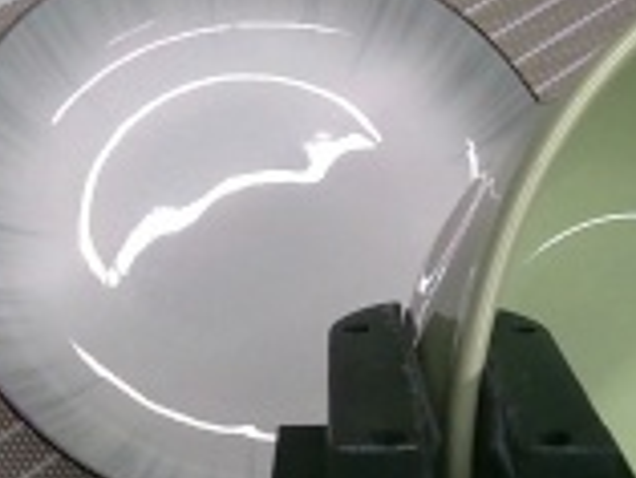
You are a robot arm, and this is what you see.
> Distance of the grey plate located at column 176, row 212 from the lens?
It's roughly 26.8 cm from the lens.
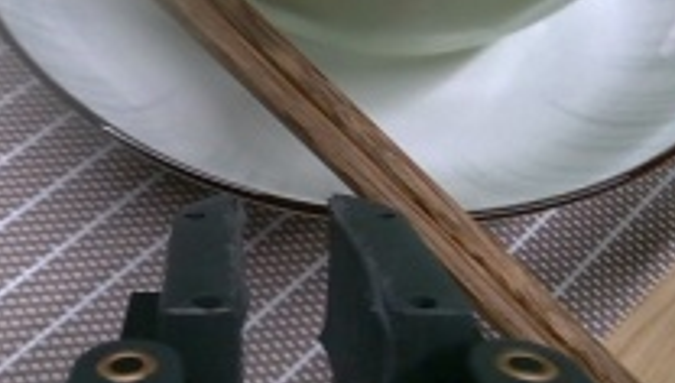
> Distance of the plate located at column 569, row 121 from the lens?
It's roughly 16.3 cm from the lens.
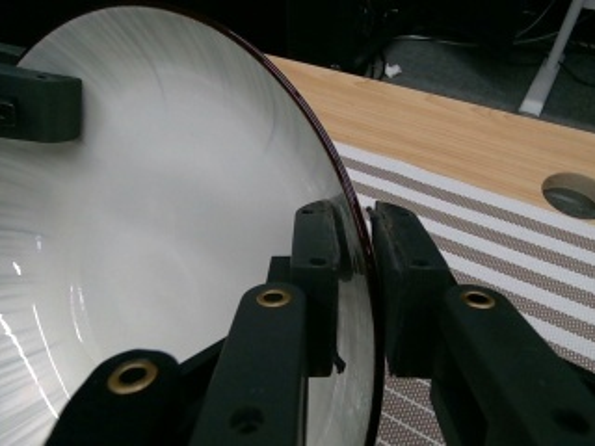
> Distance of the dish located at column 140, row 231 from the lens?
It's roughly 16.2 cm from the lens.
